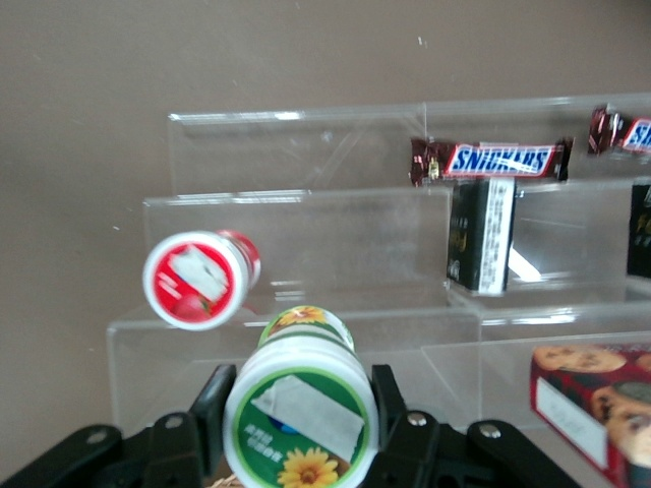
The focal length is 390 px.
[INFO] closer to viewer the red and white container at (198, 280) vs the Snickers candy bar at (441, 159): red and white container
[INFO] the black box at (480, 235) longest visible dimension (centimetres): 7.3
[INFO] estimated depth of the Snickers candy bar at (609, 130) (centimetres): 34.5
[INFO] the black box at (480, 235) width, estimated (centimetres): 4.3
